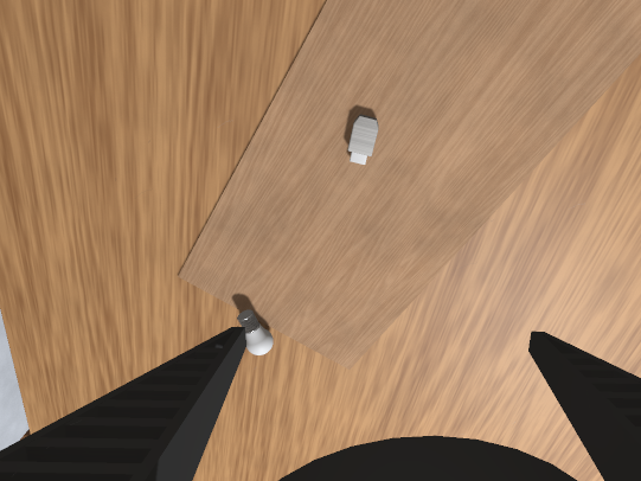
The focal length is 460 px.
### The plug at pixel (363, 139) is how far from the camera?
14.3 inches

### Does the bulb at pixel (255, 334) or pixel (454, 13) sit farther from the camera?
the bulb at pixel (255, 334)

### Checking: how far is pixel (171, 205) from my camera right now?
16.9 inches

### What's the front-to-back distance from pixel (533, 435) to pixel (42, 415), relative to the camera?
3.6 inches

